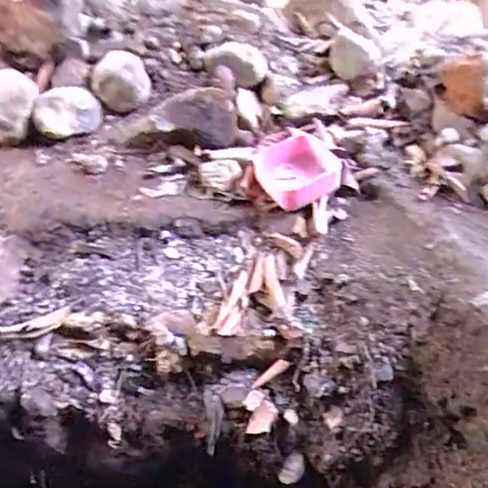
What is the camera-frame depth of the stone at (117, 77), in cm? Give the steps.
Edge pixels: (120, 50), (120, 113)
Real span across the view ~ 12.1 cm
Apparent span = 113 - 50 = 63 px
Focal length ~ 470 px
Distance = focal length * real span / apparent span = 470 * 12.1 / 63 = 90.3 cm
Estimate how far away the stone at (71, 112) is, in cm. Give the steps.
Edge pixels: (32, 112), (102, 112)
Real span across the view ~ 13.0 cm
Apparent span = 102 - 32 = 70 px
Distance = focal length * real span / apparent span = 470 * 13.0 / 70 = 87.3 cm
